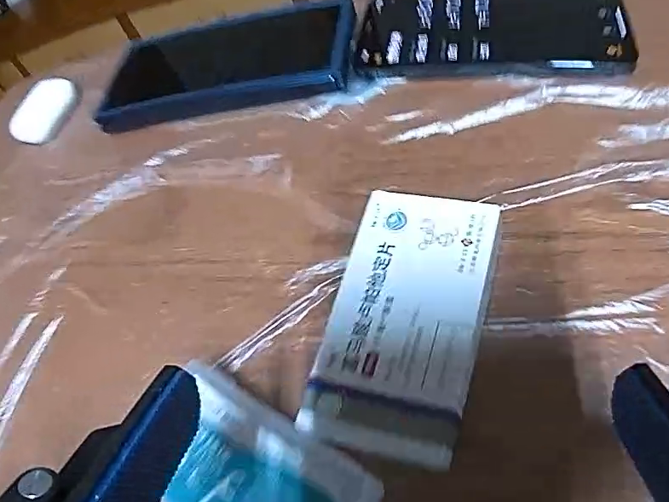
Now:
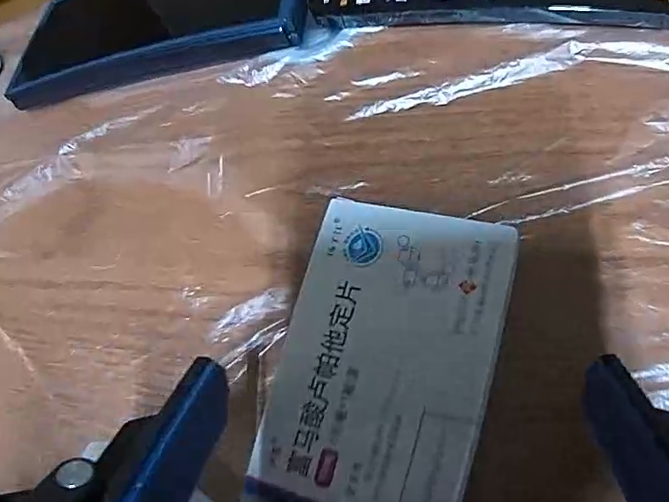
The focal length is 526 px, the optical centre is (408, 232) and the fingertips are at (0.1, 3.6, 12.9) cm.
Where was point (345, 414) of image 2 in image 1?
[384, 327]
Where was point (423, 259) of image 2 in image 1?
[437, 226]
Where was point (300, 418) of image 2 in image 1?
[352, 332]
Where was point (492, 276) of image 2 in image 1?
[483, 235]
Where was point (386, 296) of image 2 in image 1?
[412, 250]
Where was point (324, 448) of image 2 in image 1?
[368, 351]
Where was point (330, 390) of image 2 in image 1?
[374, 312]
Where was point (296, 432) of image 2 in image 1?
[348, 341]
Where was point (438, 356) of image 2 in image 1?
[447, 287]
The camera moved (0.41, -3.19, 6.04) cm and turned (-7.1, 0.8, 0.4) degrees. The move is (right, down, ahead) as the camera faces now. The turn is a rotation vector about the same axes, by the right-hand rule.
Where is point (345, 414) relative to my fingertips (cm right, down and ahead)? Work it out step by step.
In image 1: (384, 327)
Lens distortion: small
With the camera's turn undone = (384, 327) rotated by (7.1, -0.8, -0.4) degrees = (377, 261)
Disparity in y = 261 - 414 = -153 px
Pixels from centre = 261 - 232 = 29 px
Depth = (focal length * move down - pixels from centre * move ahead) / disparity = (526 * (-3.19) - 29 * 6.04) / (-153) = (-1677.94 - 175.16) / (-153) = -1853.1 / (-153) = 12.1 cm
Right of the camera ~ -1.5 cm
Down from the camera ~ 4.4 cm
Offset = (right, down, depth) - fingertips = (-1.5, 4.4, 12.1) - (0.1, 3.6, 12.9) = (-1.6, 0.8, -0.8) cm
If I closed now, would that point be between the fingertips? yes
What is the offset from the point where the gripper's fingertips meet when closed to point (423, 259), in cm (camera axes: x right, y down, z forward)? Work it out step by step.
In image 1: (437, 226)
Lens distortion: small
With the camera's turn undone = (437, 226) rotated by (7.1, -0.8, -0.4) degrees = (430, 160)
Disparity in y = 160 - 259 = -99 px
Pixels from centre = 160 - 232 = -72 px
Depth = (focal length * move down - pixels from centre * move ahead) / disparity = (526 * (-3.19) - (-72) * 6.04) / (-99) = (-1677.94 - (-434.88)) / (-99) = -1243.06 / (-99) = 12.6 cm
Right of the camera = (x - centre x) * depth / focal length = (423 - 408) * 12.6 / 526 = 0.4 cm
Down from the camera = (y - centre y) * depth / focal length = (259 - 232) * 12.6 / 526 = 0.6 cm
Offset = (right, down, depth) - fingertips = (0.4, 0.6, 12.6) - (0.1, 3.6, 12.9) = (0.3, -3.0, -0.3) cm
If I closed now, would that point be between the fingertips? no
